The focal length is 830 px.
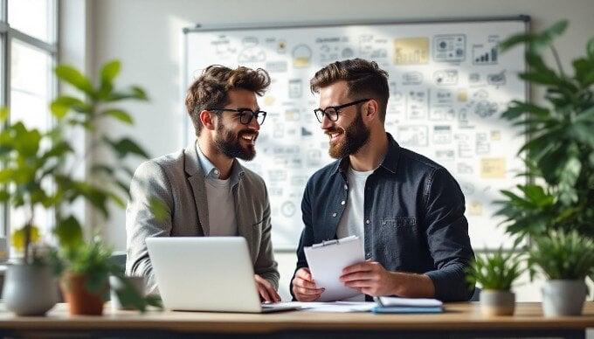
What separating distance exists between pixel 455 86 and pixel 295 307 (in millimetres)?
2906

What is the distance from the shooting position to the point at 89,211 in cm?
521

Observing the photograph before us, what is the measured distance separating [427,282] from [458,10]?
270 cm

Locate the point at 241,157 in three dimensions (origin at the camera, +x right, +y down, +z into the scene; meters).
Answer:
(-0.22, -0.05, 3.28)

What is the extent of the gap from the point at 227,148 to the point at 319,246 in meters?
0.95

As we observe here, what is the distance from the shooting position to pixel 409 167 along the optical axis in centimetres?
316

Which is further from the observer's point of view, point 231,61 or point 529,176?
point 231,61

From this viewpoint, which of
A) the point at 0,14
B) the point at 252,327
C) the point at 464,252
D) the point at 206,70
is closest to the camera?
the point at 252,327

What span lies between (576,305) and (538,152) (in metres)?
0.39

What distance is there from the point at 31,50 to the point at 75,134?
568 millimetres

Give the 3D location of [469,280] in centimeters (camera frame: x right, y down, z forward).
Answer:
(44, 28, 213)

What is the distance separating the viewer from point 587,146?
211 centimetres

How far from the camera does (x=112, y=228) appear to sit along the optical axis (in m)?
5.20

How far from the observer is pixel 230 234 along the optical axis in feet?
10.5

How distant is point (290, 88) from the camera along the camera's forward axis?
5.10 m

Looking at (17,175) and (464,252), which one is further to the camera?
(464,252)

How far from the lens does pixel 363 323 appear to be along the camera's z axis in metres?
1.94

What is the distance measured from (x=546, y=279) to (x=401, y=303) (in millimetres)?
384

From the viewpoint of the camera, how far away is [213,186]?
10.6 ft

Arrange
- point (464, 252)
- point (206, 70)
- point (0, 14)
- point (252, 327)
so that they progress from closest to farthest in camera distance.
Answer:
point (252, 327), point (464, 252), point (206, 70), point (0, 14)

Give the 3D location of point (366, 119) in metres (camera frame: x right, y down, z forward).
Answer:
(0.28, -0.20, 3.30)

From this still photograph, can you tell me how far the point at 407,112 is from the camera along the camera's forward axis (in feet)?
16.4

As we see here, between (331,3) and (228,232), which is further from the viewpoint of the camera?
(331,3)
